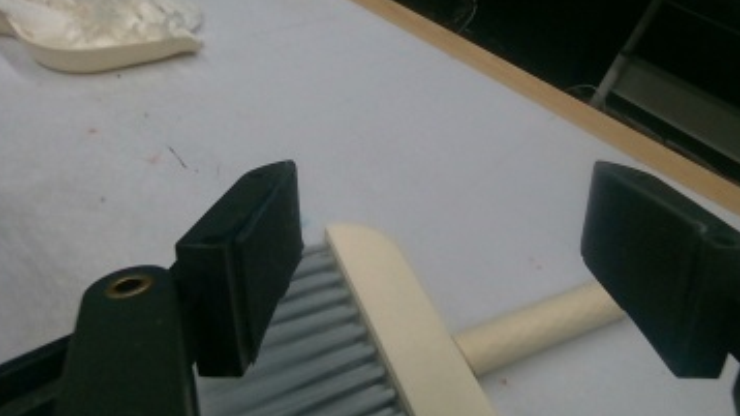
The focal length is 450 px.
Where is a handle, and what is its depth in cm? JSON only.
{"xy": [538, 328], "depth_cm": 21.2}
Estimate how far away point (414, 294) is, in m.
0.204
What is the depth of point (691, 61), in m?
1.367
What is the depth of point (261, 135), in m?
0.295
